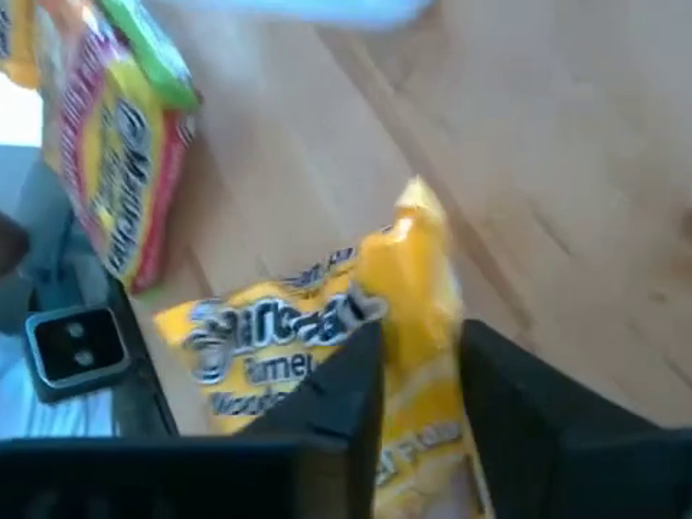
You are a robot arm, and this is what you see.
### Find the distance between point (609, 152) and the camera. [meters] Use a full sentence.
From where the picture was taken, point (609, 152) is about 0.099 m away.

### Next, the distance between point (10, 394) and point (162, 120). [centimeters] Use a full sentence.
A string stretched from point (10, 394) to point (162, 120) would measure 50.8 cm.

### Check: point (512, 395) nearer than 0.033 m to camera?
no

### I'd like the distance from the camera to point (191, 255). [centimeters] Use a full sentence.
The depth of point (191, 255) is 24.1 cm.

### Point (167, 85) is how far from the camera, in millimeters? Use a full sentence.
From the lens, point (167, 85) is about 177 mm away.

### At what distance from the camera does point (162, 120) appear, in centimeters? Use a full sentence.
Point (162, 120) appears at a camera distance of 17.8 cm.

